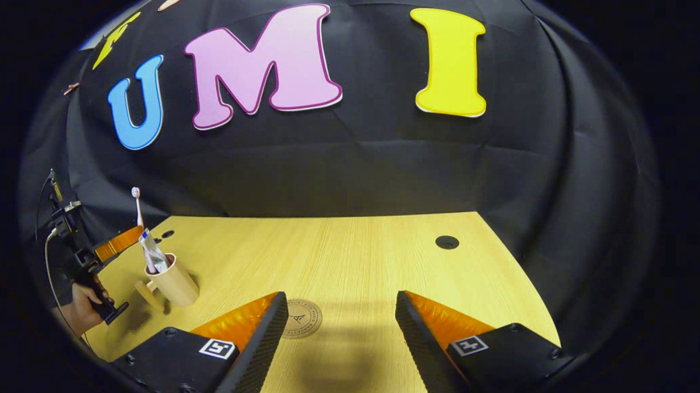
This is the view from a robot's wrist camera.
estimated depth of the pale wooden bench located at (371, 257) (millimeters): 401
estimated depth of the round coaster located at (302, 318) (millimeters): 268
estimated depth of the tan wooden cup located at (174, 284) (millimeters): 253
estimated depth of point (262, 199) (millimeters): 556
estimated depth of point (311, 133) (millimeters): 446
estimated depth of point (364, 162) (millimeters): 477
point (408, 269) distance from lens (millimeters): 354
